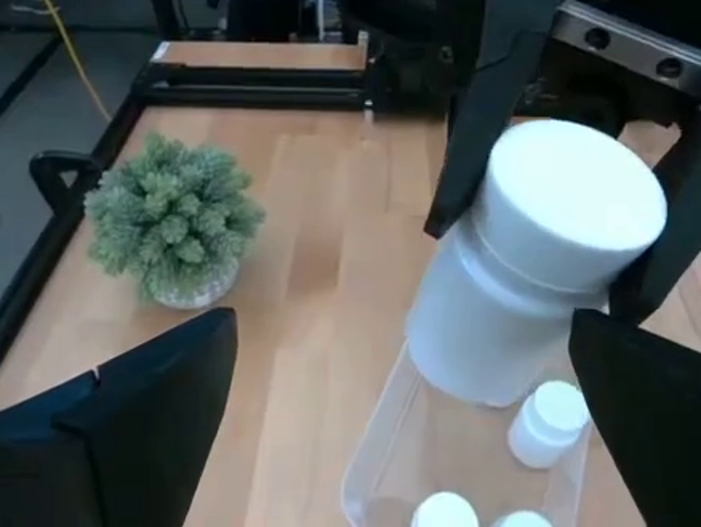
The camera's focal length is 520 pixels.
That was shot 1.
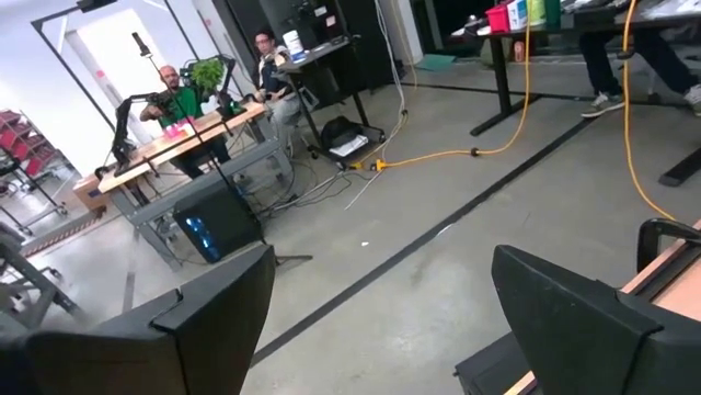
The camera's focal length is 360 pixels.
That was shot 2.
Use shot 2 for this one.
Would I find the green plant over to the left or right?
Left.
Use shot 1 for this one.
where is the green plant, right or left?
Left.
